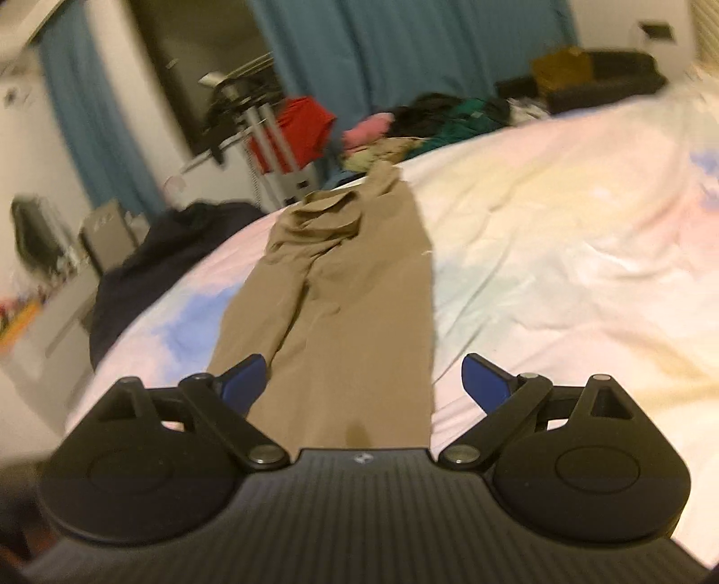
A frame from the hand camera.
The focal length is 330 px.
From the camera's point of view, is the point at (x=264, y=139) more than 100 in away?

Nope

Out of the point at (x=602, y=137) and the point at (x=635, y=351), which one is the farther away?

point at (x=602, y=137)

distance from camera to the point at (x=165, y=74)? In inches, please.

56.5

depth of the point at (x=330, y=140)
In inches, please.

57.6

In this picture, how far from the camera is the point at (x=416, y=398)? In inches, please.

9.4

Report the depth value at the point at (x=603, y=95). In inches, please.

31.8

